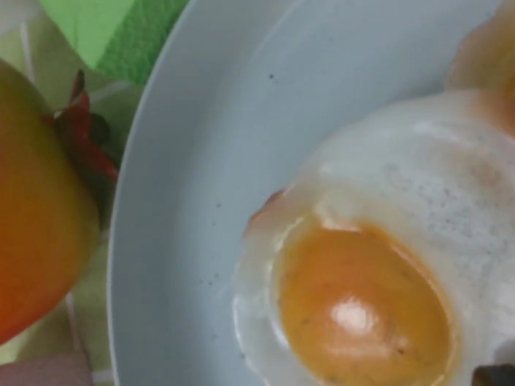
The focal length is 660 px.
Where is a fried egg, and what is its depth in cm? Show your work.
Position in the image: (408, 282)
Opposite edges: (295, 175), (499, 363)
Apparent span = √((499 - 295)² + (363 - 175)²) = 277 px
Actual span ≈ 4.6 cm
Depth = focal length × actual span / apparent span = 660 × 4.6 / 277 = 11.0 cm
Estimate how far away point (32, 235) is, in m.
0.150
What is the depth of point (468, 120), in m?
0.100
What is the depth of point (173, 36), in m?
0.147
